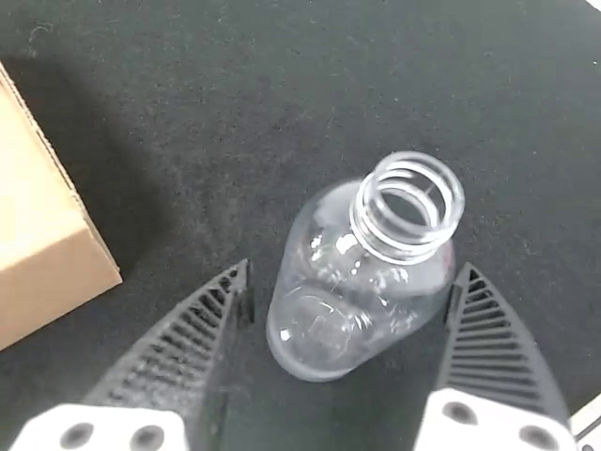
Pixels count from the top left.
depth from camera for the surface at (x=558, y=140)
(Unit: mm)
~235 millimeters
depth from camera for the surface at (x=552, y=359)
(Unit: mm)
~180 millimeters
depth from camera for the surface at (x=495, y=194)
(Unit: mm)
~214 millimeters
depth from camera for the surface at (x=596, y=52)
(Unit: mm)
~274 millimeters
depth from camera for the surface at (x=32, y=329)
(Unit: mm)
~156 millimeters
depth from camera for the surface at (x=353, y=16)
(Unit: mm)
~260 millimeters
